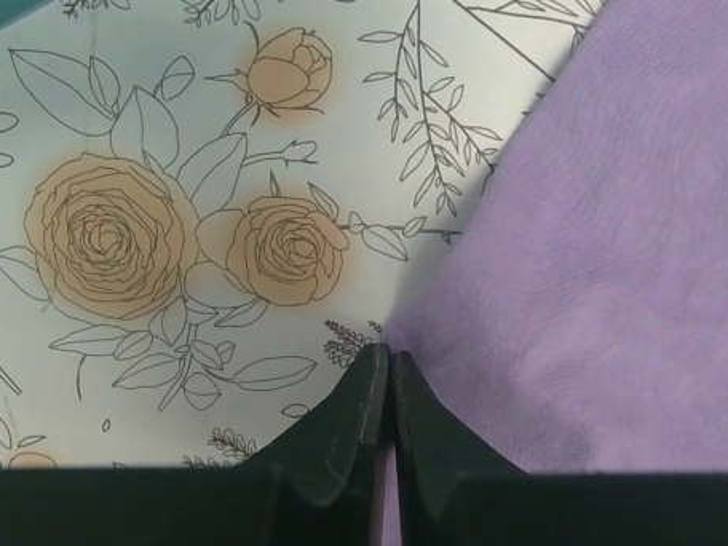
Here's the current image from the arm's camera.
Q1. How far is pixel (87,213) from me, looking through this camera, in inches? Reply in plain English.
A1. Along the camera's viewing axis, pixel (87,213) is 5.7 inches out.

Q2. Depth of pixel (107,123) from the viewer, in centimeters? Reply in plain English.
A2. Measured from the camera, pixel (107,123) is 14.1 centimeters away.

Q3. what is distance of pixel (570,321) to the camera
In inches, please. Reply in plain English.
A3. Pixel (570,321) lies at roughly 5.8 inches from the camera.

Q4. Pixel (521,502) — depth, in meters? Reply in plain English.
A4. The camera is separated from pixel (521,502) by 0.031 meters.

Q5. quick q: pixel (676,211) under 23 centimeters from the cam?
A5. Yep.

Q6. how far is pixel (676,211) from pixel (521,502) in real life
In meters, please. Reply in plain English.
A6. In the real scene, pixel (521,502) and pixel (676,211) are separated by 0.129 meters, point to point.

